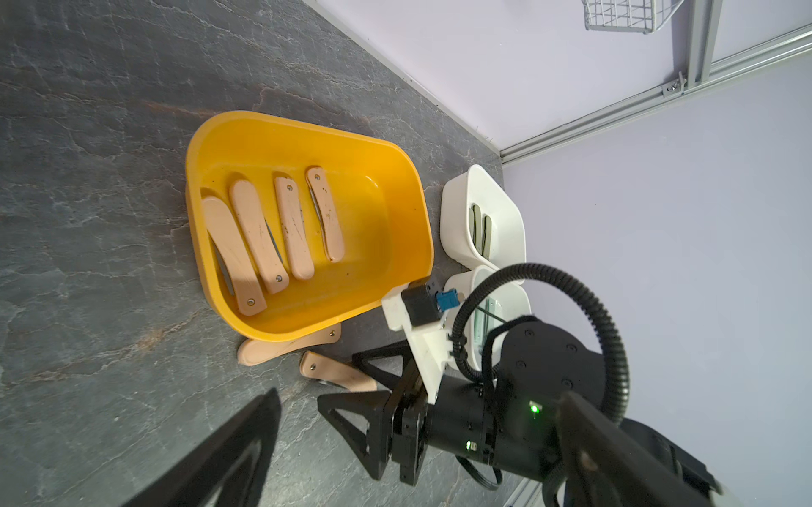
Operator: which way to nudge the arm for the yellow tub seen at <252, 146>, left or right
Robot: Left.
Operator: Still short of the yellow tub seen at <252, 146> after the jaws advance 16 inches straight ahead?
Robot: No.
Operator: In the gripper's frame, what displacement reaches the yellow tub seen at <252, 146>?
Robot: Left: 5.4 inches, up: 2.0 inches, forward: 7.8 inches.
